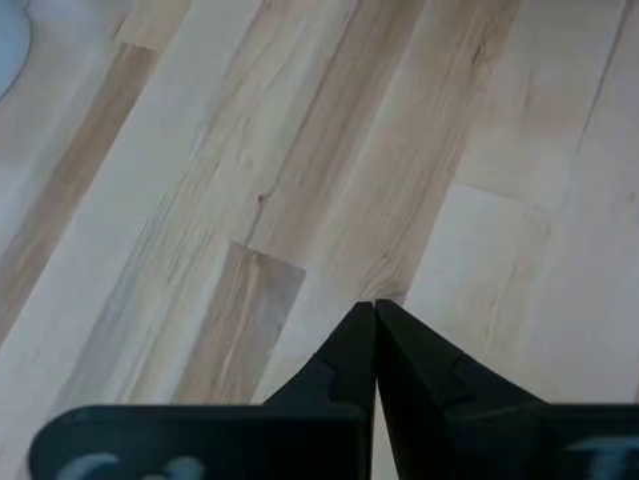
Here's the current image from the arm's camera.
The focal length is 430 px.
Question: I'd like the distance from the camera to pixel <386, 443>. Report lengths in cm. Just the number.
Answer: 16.3

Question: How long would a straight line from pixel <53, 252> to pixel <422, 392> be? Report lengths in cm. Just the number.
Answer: 22.5

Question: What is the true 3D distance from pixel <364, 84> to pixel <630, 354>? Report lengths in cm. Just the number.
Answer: 15.9

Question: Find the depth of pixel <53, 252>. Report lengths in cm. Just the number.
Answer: 22.8

